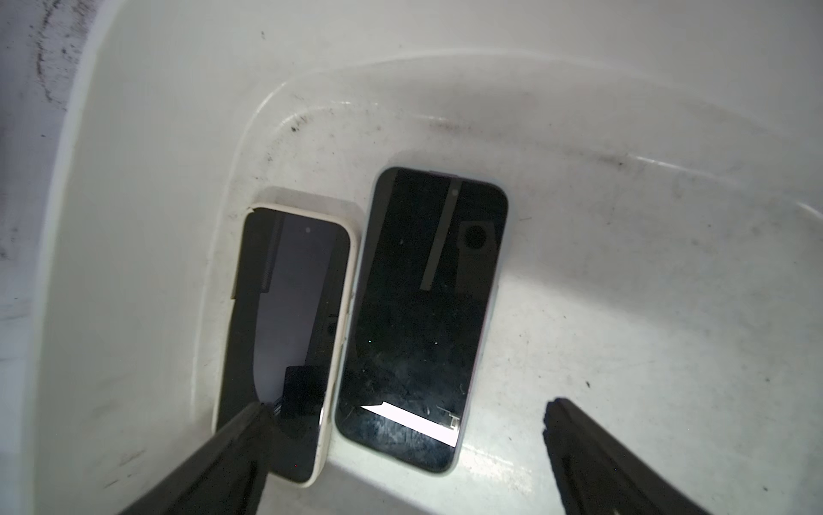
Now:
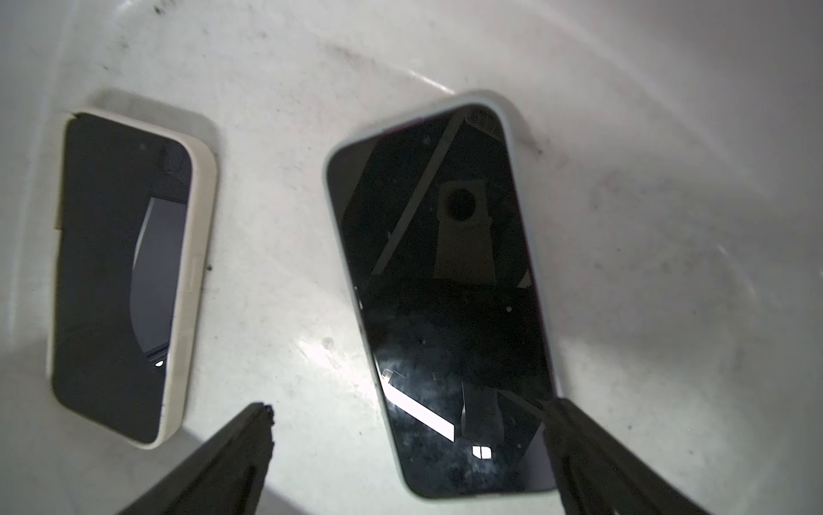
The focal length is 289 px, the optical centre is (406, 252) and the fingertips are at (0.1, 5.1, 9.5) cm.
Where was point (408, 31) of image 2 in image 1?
[500, 102]
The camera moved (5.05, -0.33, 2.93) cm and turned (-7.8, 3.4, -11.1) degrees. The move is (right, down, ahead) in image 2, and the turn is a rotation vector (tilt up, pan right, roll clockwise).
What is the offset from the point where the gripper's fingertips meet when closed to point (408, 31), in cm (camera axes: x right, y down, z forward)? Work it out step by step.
In image 1: (500, 102)
Lens distortion: small
Without the rotation = (500, 102) rotated by (7.8, -3.4, 11.1) degrees = (521, 73)
Disparity in x = 521 - 408 = 113 px
Pixels from centre = 521 - 406 = 115 px
Depth = (focal length · move right - pixels from centre · move ahead) / disparity = (289 · 5.05 - 115 · 2.93) / 113 = (1459.45 - 336.95) / 113 = 1122.5 / 113 = 9.9 cm
Right of the camera ≈ 0.1 cm
Down from the camera ≈ -7.0 cm
Offset = (right, down, depth) - fingertips = (0.1, -7.0, 9.9) - (0.1, 5.1, 9.5) = (0.0, -12.1, 0.4) cm
If I closed now, would that point be between the fingertips? no
